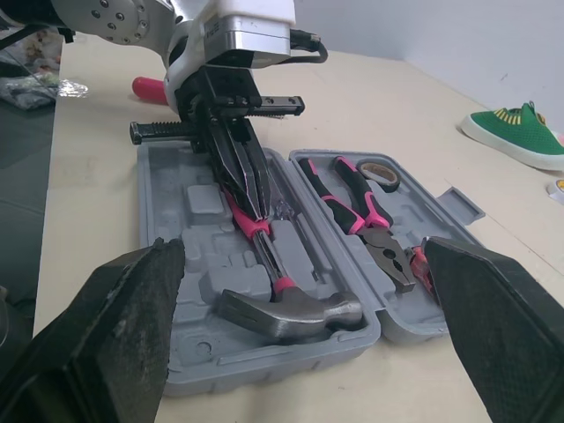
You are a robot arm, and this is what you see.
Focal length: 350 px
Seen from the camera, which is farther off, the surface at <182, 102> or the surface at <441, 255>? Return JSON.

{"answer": "surface at <182, 102>"}

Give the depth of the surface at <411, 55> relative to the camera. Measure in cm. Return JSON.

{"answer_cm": 90.3}

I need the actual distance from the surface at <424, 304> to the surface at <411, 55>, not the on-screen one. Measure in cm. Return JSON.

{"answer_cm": 87.2}

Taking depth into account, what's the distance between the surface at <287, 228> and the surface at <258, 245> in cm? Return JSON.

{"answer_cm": 2.7}

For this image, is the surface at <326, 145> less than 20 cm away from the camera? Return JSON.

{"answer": false}

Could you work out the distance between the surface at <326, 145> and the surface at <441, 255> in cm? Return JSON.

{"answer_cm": 31.4}

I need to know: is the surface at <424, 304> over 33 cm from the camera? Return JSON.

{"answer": false}

